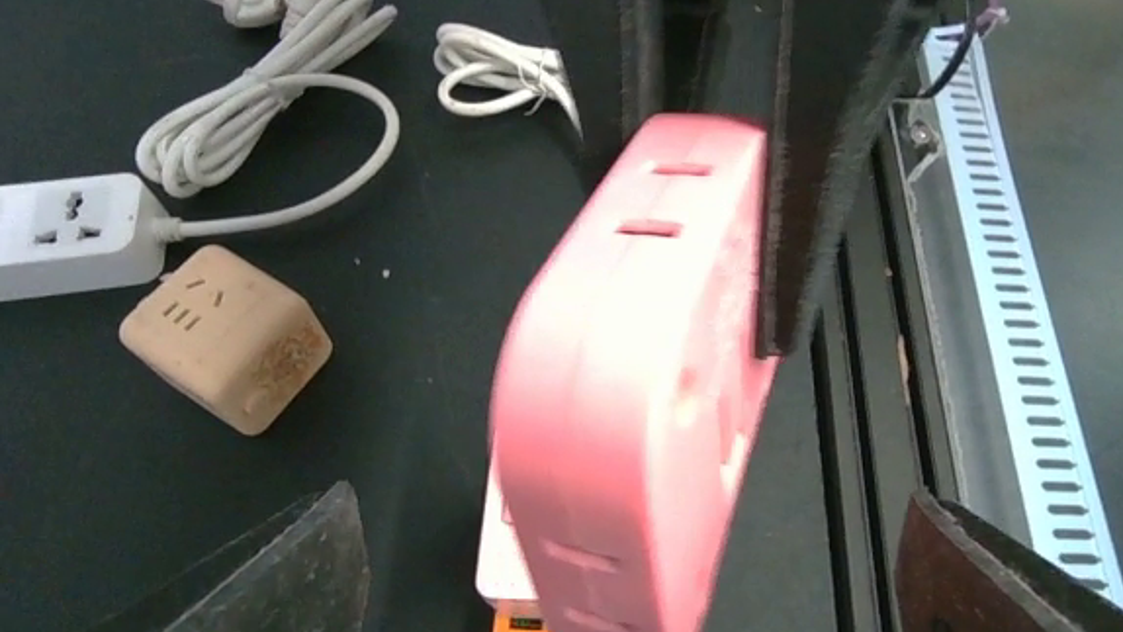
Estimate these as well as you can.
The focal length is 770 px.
The tan cube adapter lies, in relation to the pink adapter block at <632, 386>, on the left side of it in the image.
Relative to the tan cube adapter, the pink adapter block at <632, 386> in camera depth is closer.
